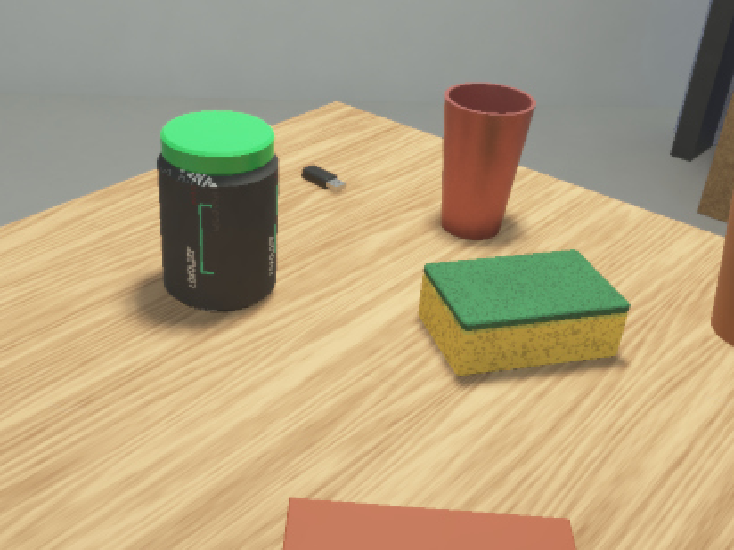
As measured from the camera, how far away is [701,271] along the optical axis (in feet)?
2.32

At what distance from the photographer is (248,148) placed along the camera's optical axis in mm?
560

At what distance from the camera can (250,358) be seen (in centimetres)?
57.0

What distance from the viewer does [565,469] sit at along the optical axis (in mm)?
505

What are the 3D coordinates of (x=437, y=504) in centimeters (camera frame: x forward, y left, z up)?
(47.4, -3.6, -11.8)

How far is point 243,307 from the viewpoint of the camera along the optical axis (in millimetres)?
608

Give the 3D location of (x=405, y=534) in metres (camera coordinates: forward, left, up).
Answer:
(0.416, -0.017, -0.118)

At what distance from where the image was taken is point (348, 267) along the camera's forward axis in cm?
67.4

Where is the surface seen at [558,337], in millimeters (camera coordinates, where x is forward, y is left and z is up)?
(576, -118, -39)

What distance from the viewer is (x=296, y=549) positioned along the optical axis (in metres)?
0.40

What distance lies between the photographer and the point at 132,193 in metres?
0.75

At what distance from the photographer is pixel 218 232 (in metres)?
0.57
